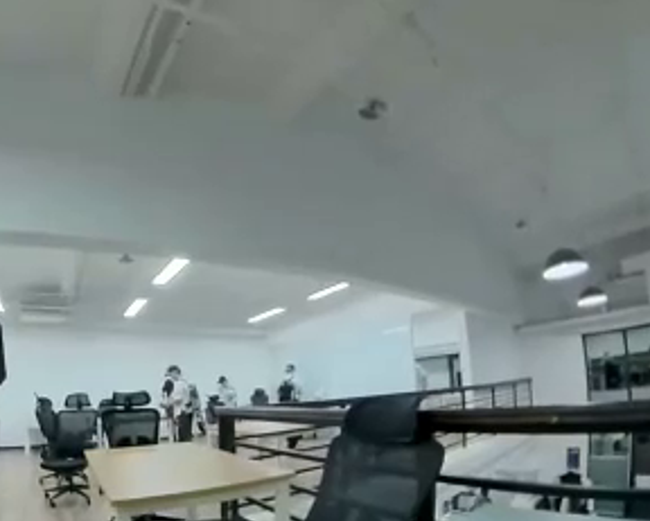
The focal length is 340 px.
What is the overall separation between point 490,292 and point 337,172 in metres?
3.30

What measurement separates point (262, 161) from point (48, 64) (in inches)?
72.95

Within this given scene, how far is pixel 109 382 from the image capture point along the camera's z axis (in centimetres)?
420.0

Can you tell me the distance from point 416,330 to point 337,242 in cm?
274.3

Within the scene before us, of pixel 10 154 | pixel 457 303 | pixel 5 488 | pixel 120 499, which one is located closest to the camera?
pixel 120 499

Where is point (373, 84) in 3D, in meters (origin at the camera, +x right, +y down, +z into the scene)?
(0.465, -1.495, 3.034)

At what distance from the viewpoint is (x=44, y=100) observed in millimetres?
1894

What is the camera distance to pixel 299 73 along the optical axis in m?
2.78

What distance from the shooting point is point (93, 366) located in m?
4.13

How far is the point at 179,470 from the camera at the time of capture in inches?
50.19

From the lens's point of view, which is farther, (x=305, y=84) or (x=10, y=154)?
(x=305, y=84)

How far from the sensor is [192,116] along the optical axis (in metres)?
2.67

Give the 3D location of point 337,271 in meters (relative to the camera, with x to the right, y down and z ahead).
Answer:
(0.117, 0.102, 3.300)

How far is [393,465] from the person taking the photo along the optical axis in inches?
40.19

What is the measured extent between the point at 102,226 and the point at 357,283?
2410 millimetres

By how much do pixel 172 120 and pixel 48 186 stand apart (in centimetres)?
112.3

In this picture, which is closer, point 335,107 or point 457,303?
point 335,107

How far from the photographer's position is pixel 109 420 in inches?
83.25

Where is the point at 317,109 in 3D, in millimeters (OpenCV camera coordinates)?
(-20, -1351, 3161)

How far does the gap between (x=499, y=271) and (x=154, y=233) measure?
5.39 metres

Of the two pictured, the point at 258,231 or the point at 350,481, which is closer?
the point at 350,481

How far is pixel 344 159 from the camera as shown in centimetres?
367.2

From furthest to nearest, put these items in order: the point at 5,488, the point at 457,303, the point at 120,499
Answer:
1. the point at 457,303
2. the point at 5,488
3. the point at 120,499
